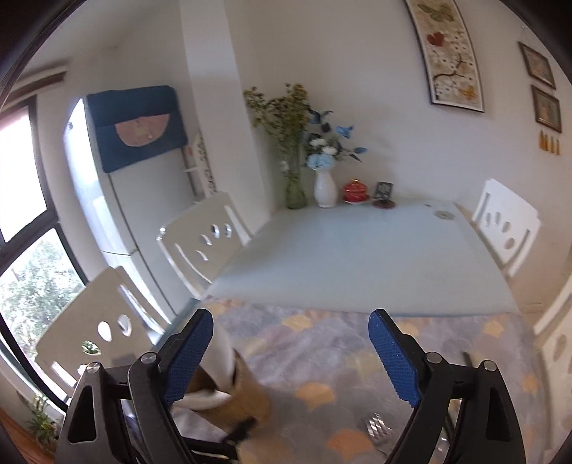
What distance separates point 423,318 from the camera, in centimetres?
33.4
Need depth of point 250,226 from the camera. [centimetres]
95.8
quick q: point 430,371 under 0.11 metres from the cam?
yes
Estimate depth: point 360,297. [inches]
16.9
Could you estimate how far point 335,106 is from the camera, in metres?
0.728
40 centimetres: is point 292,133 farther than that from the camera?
yes
